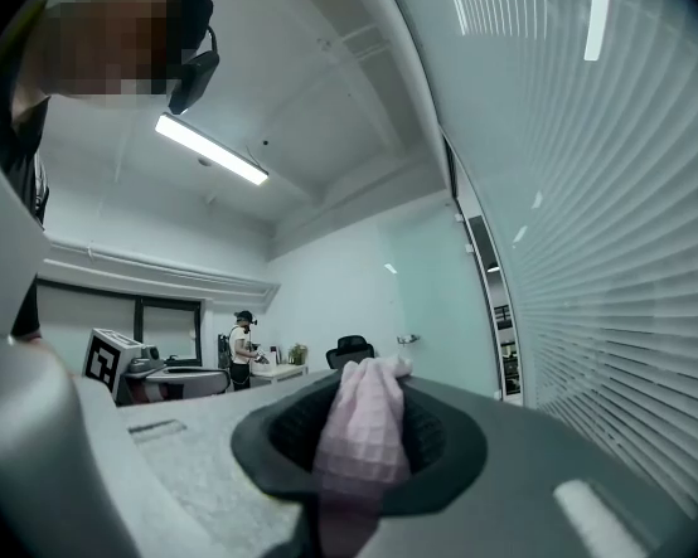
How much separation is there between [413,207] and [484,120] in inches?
66.09

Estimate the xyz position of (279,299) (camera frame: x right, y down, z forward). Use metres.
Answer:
(-1.176, 0.337, 3.108)

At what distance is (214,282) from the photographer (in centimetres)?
262.2

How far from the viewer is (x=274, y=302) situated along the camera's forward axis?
316.7 cm

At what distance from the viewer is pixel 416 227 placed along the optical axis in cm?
196.0

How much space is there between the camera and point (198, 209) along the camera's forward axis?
8.260 ft

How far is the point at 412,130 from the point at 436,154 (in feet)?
2.56

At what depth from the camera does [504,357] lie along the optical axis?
134.7cm

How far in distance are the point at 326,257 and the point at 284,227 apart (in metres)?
1.32

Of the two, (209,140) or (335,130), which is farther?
(335,130)

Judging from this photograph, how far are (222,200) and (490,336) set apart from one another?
4.11 meters

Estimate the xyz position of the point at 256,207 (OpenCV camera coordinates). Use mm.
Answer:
(-1659, -1271, 3120)

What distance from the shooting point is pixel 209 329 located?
244.7 centimetres

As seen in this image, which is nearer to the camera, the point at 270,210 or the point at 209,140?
the point at 209,140

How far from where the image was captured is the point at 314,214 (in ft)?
9.75

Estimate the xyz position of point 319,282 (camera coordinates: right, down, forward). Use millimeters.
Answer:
(-414, 53, 2641)

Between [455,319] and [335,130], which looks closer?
[455,319]

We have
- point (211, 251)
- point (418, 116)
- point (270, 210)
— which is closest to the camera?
point (418, 116)

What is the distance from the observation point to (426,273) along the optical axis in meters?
1.83

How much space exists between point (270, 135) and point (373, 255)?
198.6 cm

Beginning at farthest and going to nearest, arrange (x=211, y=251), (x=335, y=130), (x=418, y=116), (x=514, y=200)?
(x=211, y=251), (x=335, y=130), (x=418, y=116), (x=514, y=200)

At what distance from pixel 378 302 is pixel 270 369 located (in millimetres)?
1746

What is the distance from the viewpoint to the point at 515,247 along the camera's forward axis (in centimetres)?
54.0
